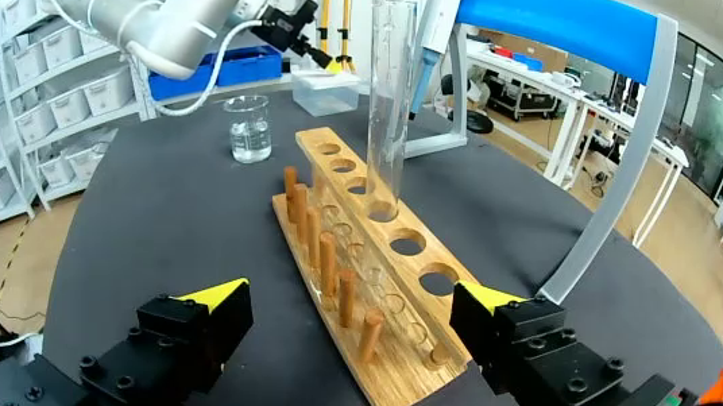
gripper aperture needed for the tube located at <390, 92>? Answer: I'd estimate 19 mm.
From the camera, how far is the tube located at <390, 92>? Answer: 128 mm.
